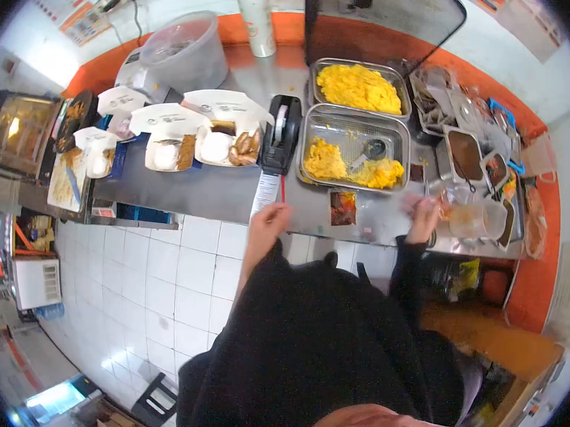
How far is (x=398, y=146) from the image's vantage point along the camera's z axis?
0.549 meters

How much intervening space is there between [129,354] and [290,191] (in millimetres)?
2342

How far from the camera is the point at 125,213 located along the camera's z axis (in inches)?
38.12

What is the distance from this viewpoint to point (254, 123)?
0.598 metres

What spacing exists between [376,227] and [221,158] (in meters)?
0.472

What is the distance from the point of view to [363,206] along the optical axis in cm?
56.2

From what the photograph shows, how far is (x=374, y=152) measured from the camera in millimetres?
562

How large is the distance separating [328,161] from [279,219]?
0.876 feet

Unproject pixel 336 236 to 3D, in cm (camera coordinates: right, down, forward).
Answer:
(13.9, 6.3, 57.7)

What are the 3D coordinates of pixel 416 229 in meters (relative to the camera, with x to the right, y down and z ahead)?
(0.249, 0.030, 0.358)

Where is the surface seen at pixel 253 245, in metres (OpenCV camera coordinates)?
(-0.056, 0.056, 0.378)

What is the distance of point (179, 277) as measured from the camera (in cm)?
147.5

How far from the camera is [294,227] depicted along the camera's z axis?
60.0 cm

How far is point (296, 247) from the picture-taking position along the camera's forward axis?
4.584 feet

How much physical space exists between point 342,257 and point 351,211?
905 millimetres

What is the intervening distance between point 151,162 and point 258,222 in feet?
1.453

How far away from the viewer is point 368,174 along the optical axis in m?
0.550
